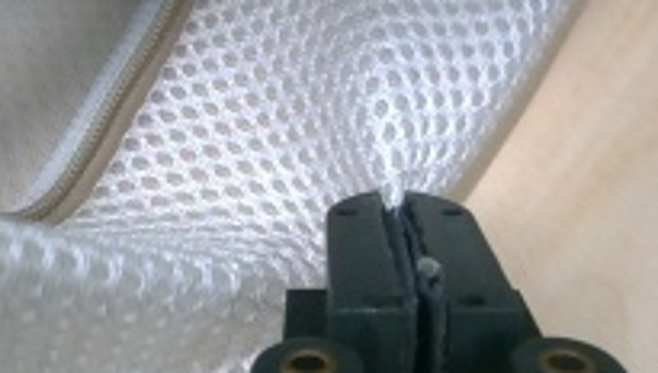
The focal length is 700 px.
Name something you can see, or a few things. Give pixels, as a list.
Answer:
- mesh (364, 123)

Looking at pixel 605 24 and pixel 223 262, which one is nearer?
pixel 223 262

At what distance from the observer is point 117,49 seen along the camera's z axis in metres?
0.114

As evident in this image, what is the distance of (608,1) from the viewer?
13.2 centimetres

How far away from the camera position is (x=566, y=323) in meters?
0.115

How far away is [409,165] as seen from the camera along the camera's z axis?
104mm

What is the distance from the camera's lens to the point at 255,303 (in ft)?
0.311

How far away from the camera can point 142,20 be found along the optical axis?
11.7 centimetres

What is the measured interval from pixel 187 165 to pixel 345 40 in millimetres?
33

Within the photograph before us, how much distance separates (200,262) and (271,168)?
0.062ft

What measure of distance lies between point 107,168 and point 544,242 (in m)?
0.073

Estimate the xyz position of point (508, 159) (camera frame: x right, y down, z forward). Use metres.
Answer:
(0.030, -0.005, 0.118)

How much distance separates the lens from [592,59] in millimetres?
132

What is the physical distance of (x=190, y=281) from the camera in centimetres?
9.4

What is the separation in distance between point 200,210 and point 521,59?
5.7 cm

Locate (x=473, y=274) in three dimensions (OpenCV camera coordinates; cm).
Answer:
(1.7, 1.0, 8.2)
